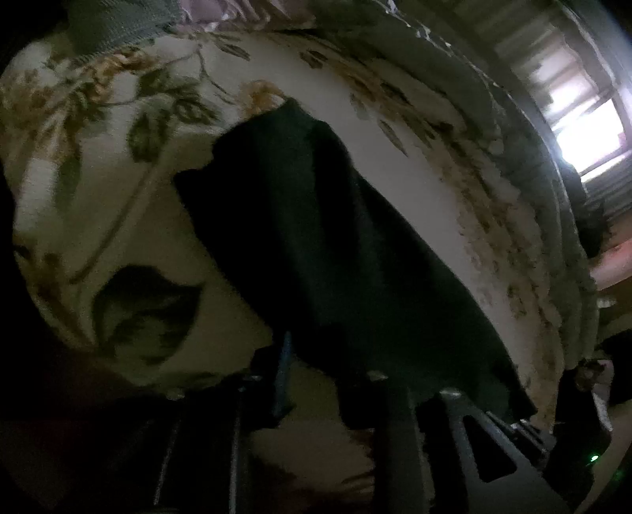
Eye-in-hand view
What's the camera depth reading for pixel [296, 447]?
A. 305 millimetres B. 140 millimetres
B
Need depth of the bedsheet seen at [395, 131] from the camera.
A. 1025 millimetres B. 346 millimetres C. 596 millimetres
B
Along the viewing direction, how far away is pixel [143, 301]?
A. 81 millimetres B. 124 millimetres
B
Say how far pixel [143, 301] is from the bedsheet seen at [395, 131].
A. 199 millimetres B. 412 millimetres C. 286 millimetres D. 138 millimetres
B
